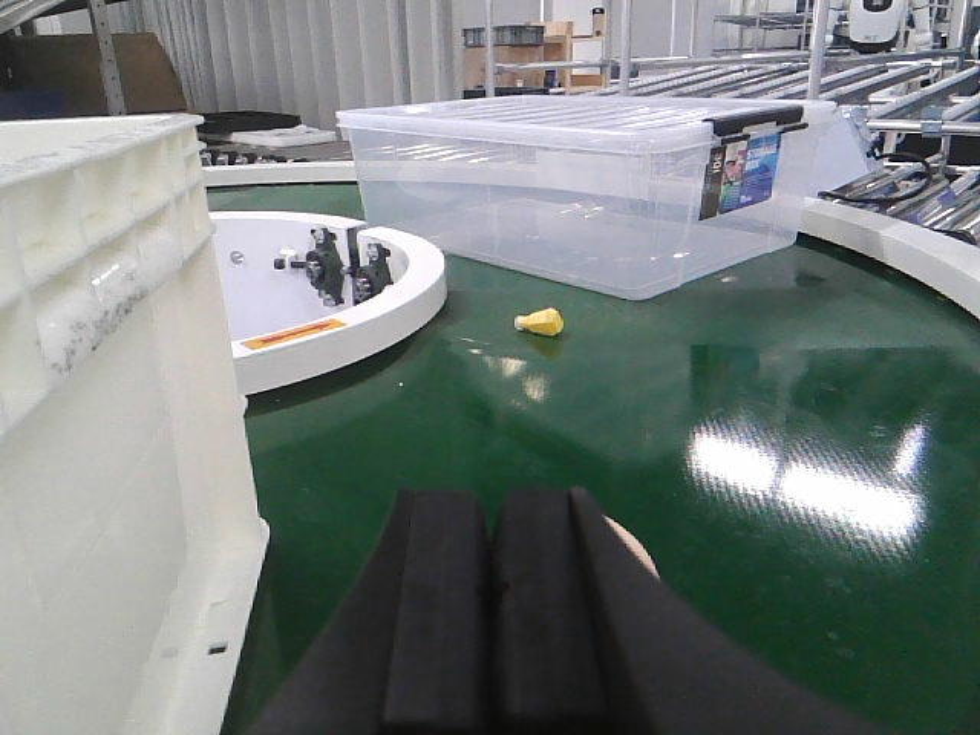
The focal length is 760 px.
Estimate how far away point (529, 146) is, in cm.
83.5
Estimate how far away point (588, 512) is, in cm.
10.9
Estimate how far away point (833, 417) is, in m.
0.541
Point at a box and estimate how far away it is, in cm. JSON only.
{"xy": [590, 192], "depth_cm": 79.3}
